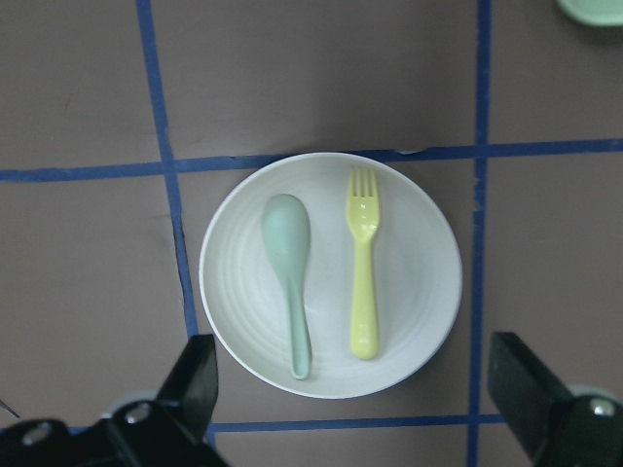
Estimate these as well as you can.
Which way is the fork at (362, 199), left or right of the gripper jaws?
Right
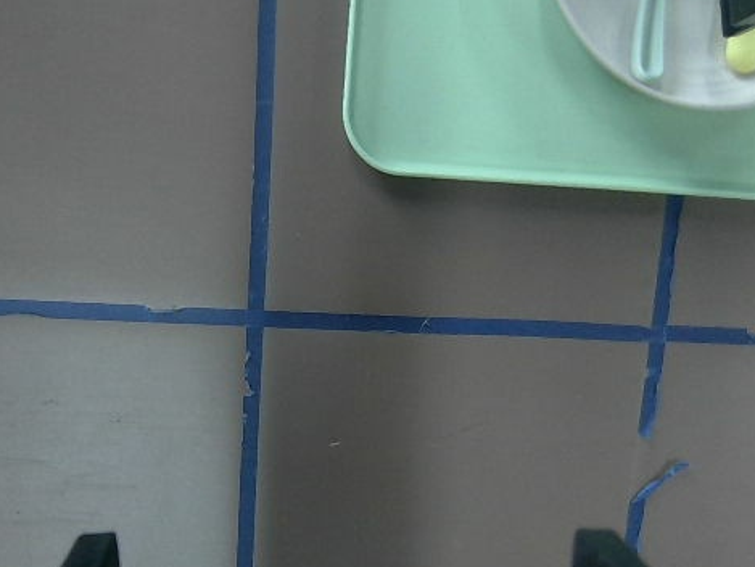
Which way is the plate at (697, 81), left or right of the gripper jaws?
Right
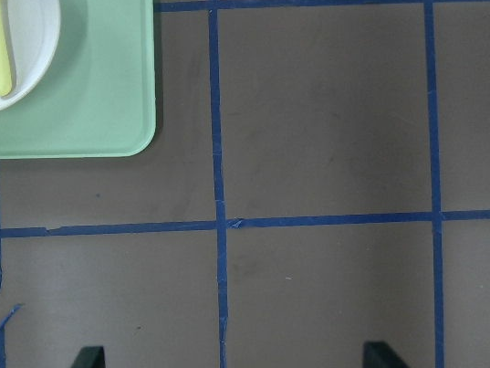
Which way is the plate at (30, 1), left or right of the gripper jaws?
Left
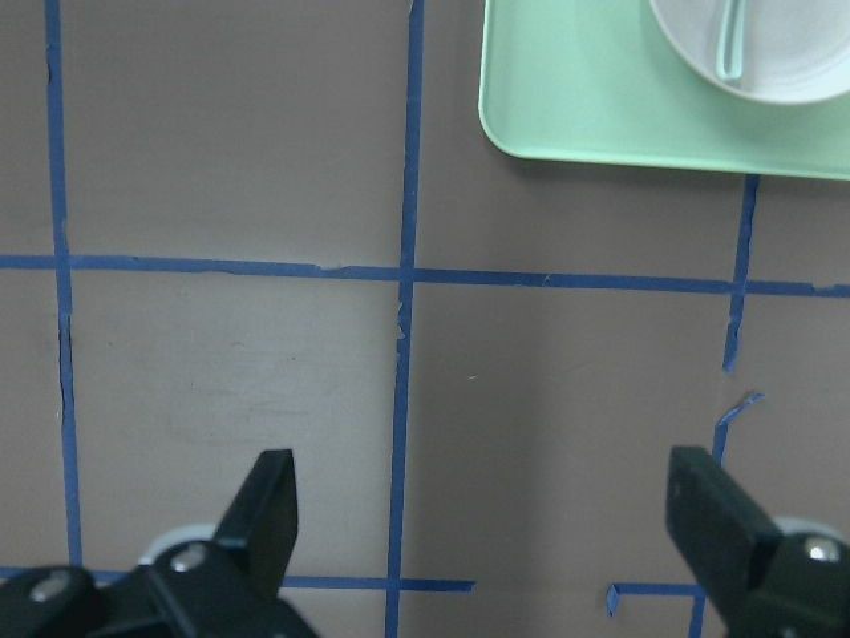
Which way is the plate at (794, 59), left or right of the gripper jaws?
Right
